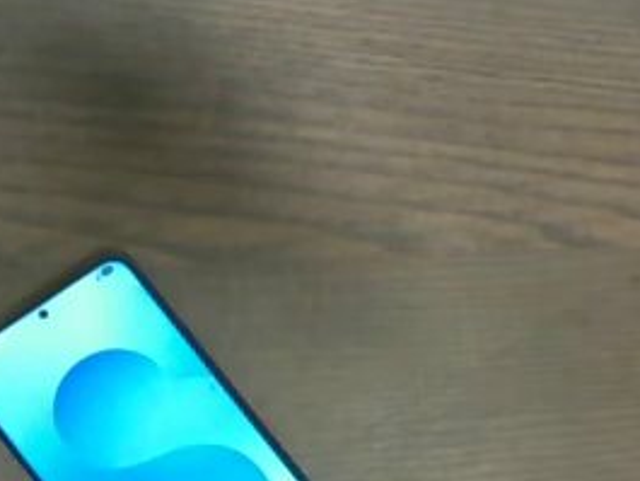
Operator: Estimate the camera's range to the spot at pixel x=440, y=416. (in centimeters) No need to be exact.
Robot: The spot at pixel x=440, y=416 sits about 33 centimeters away.
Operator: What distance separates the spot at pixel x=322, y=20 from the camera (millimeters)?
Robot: Roughly 379 millimeters from the viewpoint.
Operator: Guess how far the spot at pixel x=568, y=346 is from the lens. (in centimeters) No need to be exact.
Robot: 35 centimeters, roughly.
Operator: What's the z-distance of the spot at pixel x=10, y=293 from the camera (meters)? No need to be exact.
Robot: Close to 0.31 meters.
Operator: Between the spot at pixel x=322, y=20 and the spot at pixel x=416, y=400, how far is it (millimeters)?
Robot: About 182 millimeters, straight-line.
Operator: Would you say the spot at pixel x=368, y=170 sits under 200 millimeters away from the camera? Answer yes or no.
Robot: no
